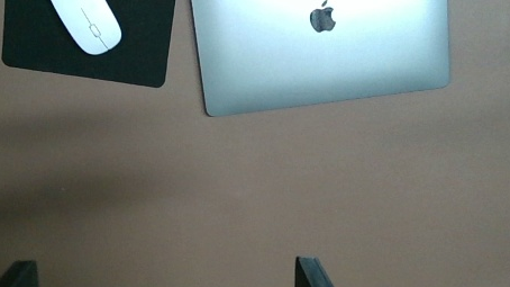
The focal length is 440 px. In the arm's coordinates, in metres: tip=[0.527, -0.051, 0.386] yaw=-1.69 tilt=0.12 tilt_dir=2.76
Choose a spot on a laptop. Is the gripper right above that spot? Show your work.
Laptop: at (317, 14)
Going straight down, the gripper lands at: (197, 91)
Offset right in the picture ~ 0.146 m
Offset up in the picture ~ 0.092 m
Picture right, in the arm's axes = (cos(yaw), sin(yaw)) = (cos(-1.69), sin(-1.69)) = (-0.119, -0.993)
Picture up, in the arm's axes = (-sin(yaw), cos(yaw)) = (0.993, -0.119)
Move = offset right * picture right + offset up * picture up = 0.146 * (-0.119, -0.993) + 0.092 * (0.993, -0.119) = (0.074, -0.156) m
New position = tip + move = (0.527, -0.051) + (0.074, -0.156) = (0.601, -0.207) m
Length of the move = sqrt(0.074**2 + (-0.156)**2) = 0.173 m
Lined up (within 0.02 m)? 0.173 >= 0.02, so no
